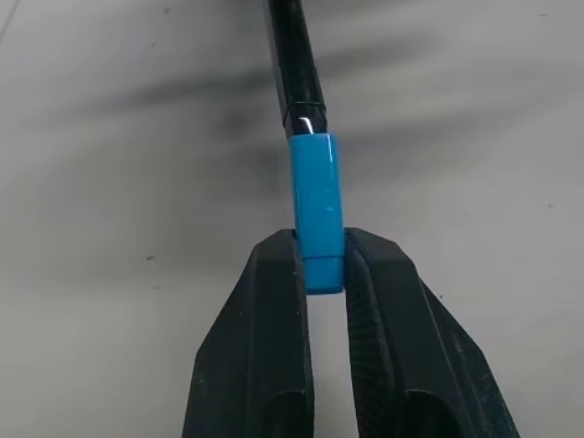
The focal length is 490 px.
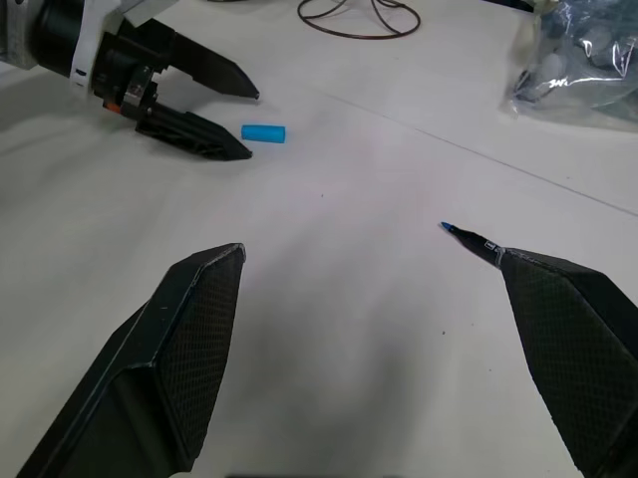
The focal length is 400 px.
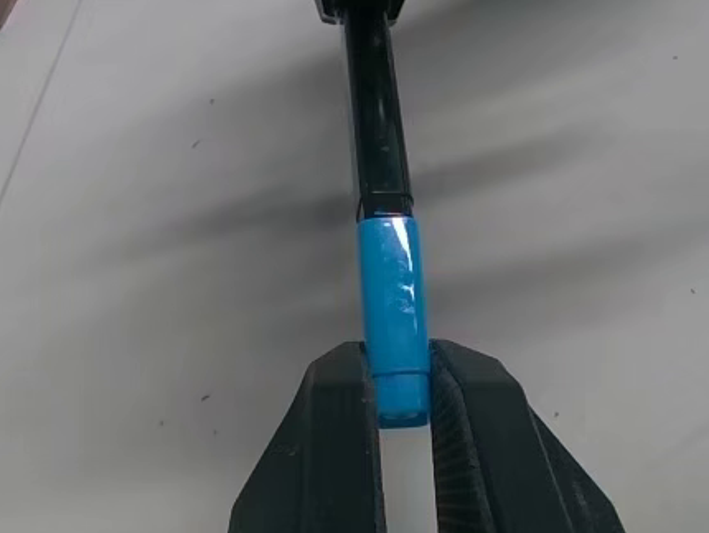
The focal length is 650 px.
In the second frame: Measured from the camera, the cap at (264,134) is 311 millimeters away.
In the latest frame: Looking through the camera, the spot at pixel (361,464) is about 68 millimeters away.
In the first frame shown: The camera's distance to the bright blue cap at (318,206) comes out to 100 millimeters.
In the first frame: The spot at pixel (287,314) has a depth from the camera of 70 millimeters.
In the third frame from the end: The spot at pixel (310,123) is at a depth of 108 millimeters.
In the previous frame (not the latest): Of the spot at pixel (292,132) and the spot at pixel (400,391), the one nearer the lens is the spot at pixel (400,391).
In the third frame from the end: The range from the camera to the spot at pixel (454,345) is 69 millimeters.
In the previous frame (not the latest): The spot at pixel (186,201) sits 264 millimeters from the camera.
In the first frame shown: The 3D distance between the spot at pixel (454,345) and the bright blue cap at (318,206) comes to 41 millimeters.
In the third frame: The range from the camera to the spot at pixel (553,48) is 220 millimeters.
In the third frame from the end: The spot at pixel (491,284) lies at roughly 138 millimeters from the camera.
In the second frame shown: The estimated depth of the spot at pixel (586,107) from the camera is 347 millimeters.
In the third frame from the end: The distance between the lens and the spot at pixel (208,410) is 61 millimeters.
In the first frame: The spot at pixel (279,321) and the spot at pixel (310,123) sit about 53 millimeters from each other.
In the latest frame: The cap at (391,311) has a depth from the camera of 100 millimeters.
